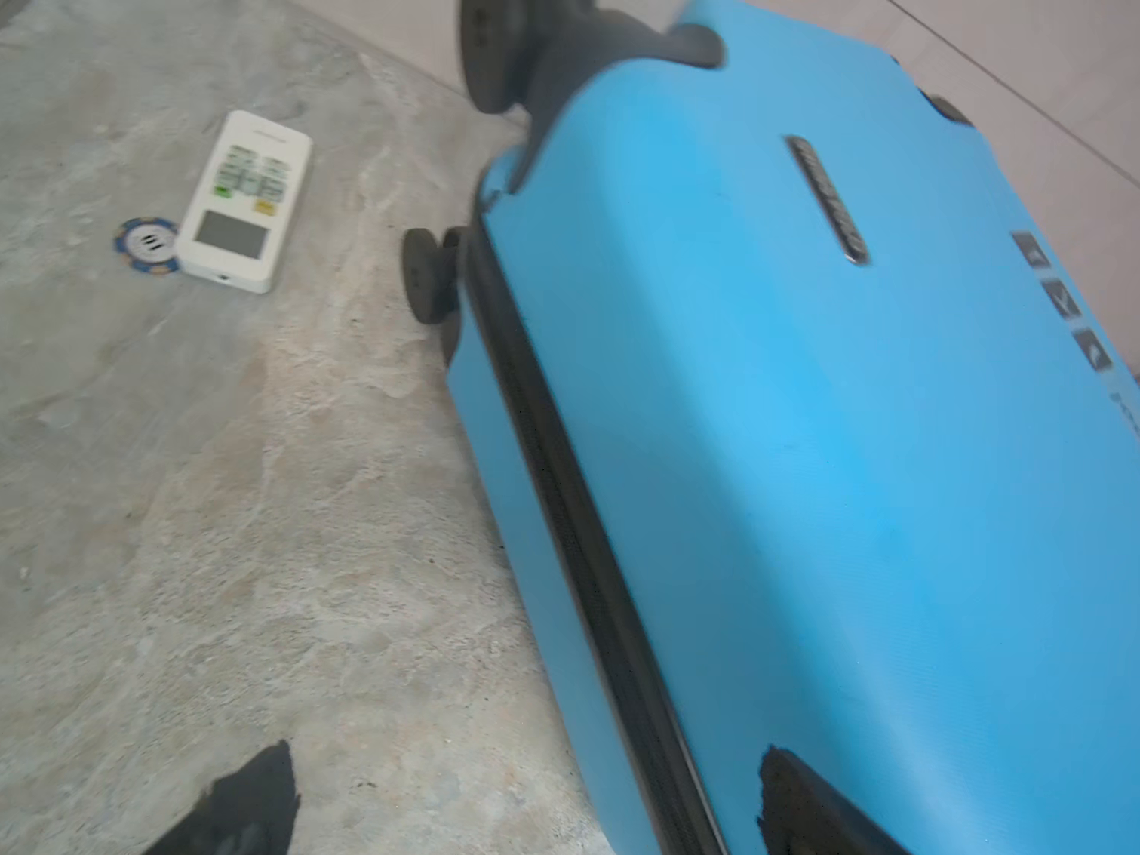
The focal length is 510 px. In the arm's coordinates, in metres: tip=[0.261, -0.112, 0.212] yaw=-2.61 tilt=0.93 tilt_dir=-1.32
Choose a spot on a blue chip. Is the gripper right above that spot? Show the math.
Blue chip: at (145, 244)
Spot straight below the gripper: (388, 739)
Gap right in the picture ~ -0.177 m
Gap up in the picture ~ 0.267 m
Picture right, in the arm's axes = (cos(yaw), sin(yaw)) = (cos(-2.61), sin(-2.61)) = (-0.862, -0.507)
Picture up, in the arm's axes = (-sin(yaw), cos(yaw)) = (0.507, -0.862)
Move = gap right * picture right + gap up * picture up = -0.177 * (-0.862, -0.507) + 0.267 * (0.507, -0.862) = (0.288, -0.140) m
Goal = tip + move = (0.261, -0.112) + (0.288, -0.140) = (0.549, -0.252) m
Length of the move = sqrt(0.288**2 + (-0.140)**2) = 0.320 m
Lined up (within 0.02 m)? 0.320 >= 0.02, so no
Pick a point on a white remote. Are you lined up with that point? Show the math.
White remote: at (243, 203)
Spot straight below the gripper: (388, 739)
Gap right in the picture ~ -0.127 m
Gap up in the picture ~ 0.304 m
Picture right, in the arm's axes = (cos(yaw), sin(yaw)) = (cos(-2.61), sin(-2.61)) = (-0.862, -0.507)
Picture up, in the arm's axes = (-sin(yaw), cos(yaw)) = (0.507, -0.862)
Move = gap right * picture right + gap up * picture up = -0.127 * (-0.862, -0.507) + 0.304 * (0.507, -0.862) = (0.264, -0.198) m
Goal = tip + move = (0.261, -0.112) + (0.264, -0.198) = (0.525, -0.310) m
Length of the move = sqrt(0.264**2 + (-0.198)**2) = 0.330 m
Lined up (within 0.02 m)? 0.330 >= 0.02, so no
